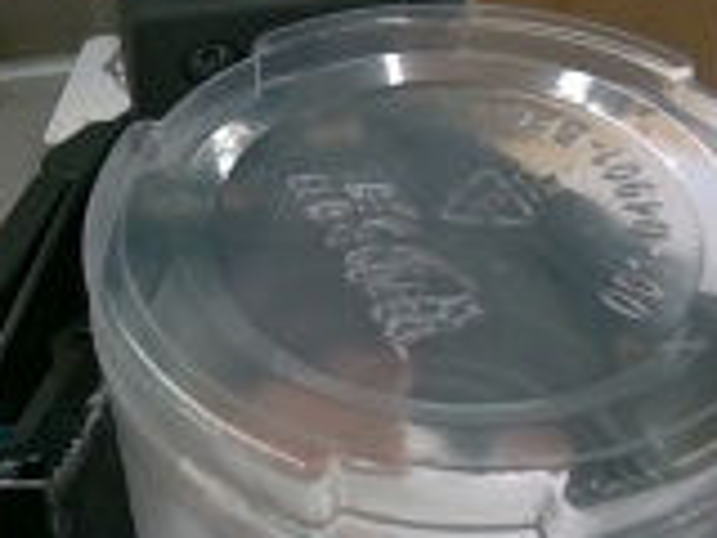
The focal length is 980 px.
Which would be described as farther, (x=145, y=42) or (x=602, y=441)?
(x=145, y=42)

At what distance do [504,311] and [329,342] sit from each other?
0.044 ft

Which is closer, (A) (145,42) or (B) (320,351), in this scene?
(B) (320,351)

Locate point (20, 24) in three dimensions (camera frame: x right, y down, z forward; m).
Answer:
(-0.773, -0.555, 2.224)

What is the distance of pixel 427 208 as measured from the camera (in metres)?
0.080

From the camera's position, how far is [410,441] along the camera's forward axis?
6.3 centimetres

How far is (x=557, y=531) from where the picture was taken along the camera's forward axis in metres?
0.063

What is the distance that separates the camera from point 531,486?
6.1 cm

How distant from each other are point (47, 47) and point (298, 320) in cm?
236.5

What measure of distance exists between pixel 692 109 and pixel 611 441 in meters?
0.038

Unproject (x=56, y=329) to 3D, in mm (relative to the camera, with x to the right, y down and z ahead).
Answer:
(-44, 9, 140)

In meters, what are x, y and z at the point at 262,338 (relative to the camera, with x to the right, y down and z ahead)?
(-0.007, 0.005, 0.070)

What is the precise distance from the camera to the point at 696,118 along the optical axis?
89 mm

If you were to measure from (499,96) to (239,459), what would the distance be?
4.3cm

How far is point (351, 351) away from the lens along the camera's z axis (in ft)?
0.228

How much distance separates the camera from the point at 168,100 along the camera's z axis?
15.9 cm

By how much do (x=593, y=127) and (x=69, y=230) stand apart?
93 mm

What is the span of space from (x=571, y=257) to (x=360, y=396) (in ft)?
0.071

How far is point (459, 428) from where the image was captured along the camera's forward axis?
6.4 cm

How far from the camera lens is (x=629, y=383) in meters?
0.068
